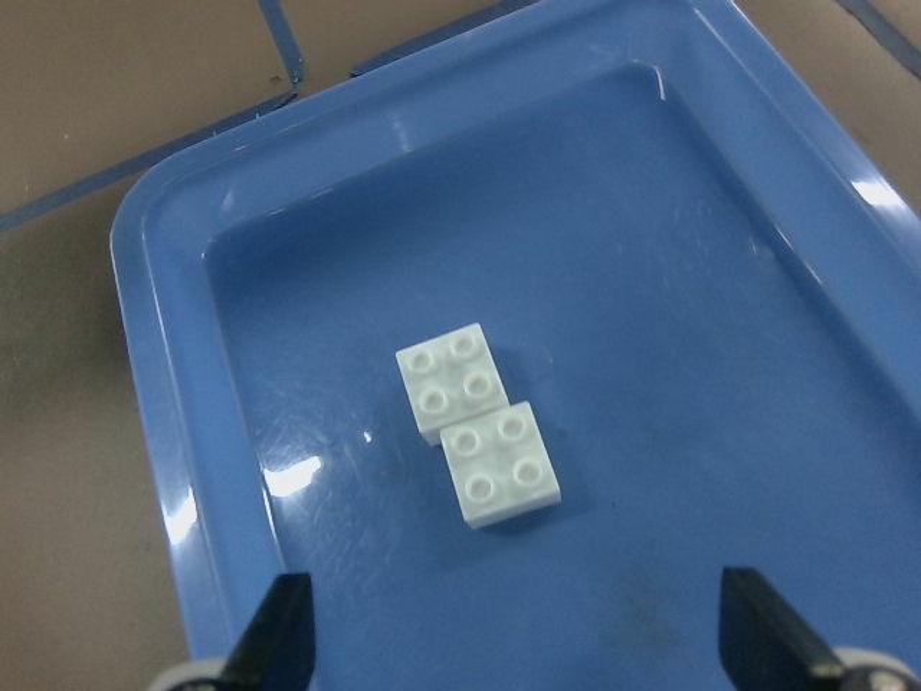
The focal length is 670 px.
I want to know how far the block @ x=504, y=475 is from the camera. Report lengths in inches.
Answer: Roughly 8.3 in from the viewpoint.
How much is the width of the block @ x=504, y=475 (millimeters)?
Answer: roughly 32 mm
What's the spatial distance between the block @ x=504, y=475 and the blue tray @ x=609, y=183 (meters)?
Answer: Approximately 0.133 m.
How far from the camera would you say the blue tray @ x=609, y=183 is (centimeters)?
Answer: 27.5 cm from the camera.
